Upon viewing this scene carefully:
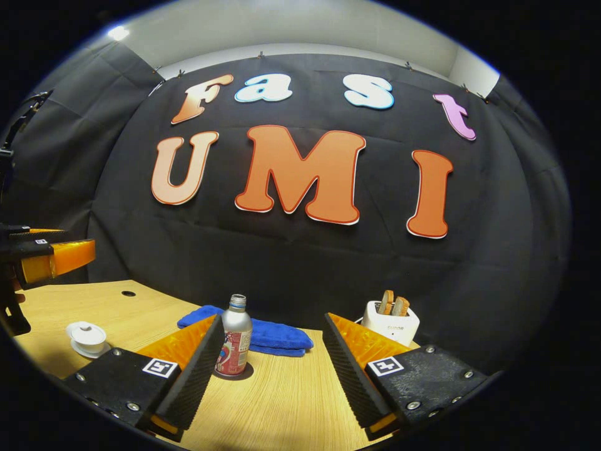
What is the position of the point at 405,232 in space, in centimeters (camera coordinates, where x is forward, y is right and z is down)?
(59.7, 34.1, 2.4)

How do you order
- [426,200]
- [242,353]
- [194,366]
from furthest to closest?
[426,200] > [242,353] > [194,366]

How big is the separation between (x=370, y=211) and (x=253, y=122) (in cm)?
59.0

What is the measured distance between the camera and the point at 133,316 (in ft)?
1.367

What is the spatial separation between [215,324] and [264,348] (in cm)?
46.2

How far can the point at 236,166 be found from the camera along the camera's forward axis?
2.263 ft

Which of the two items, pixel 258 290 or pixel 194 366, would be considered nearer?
pixel 194 366

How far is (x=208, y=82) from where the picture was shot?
81.1 centimetres

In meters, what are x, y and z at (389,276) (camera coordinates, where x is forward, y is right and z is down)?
(0.597, 0.291, 0.182)

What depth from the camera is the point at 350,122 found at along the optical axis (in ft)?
2.179

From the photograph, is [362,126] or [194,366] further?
[362,126]

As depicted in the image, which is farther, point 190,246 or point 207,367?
point 190,246

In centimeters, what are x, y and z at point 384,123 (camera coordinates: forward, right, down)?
(64.4, 33.6, -43.9)

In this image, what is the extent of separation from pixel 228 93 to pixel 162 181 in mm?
598

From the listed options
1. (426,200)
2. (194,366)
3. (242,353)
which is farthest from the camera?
(426,200)

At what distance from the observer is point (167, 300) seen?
0.637m

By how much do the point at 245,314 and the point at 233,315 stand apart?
23 millimetres

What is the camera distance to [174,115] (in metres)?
0.774

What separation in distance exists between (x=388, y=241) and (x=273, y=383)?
1.797 ft

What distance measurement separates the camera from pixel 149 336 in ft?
1.164

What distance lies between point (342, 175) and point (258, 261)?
16.80 inches

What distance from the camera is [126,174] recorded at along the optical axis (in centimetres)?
73.5

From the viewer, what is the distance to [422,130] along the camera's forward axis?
2.027 feet
